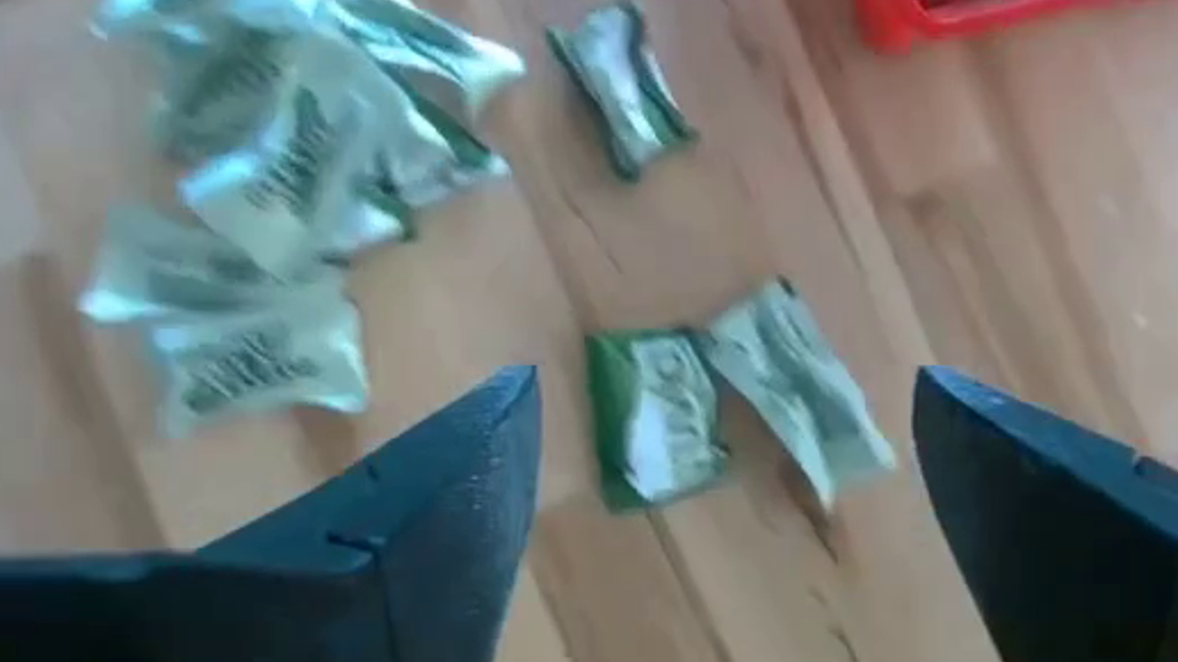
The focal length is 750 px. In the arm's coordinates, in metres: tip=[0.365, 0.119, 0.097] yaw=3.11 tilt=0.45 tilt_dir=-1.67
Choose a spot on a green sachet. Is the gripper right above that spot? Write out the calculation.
Green sachet: pixel (651, 391)
Where the gripper would land: (692, 366)
Error right in the image ~ -0.012 m
Error up in the image ~ -0.006 m
Image right, in the arm's axes = (cos(yaw), sin(yaw)) = (cos(3.11), sin(3.11)) = (-1.000, 0.032)
Image up, in the arm's axes = (-sin(yaw), cos(yaw)) = (-0.032, -1.000)
Move = error right * image right + error up * image up = -0.012 * (-1.000, 0.032) + (-0.006) * (-0.032, -1.000) = (0.012, 0.006) m
Target = tip + move = (0.365, 0.119) + (0.012, 0.006) = (0.377, 0.125) m
Length of the move = sqrt(0.012**2 + 0.006**2) = 0.013 m
Lined up (within 0.02 m)? 0.013 < 0.02, so yes
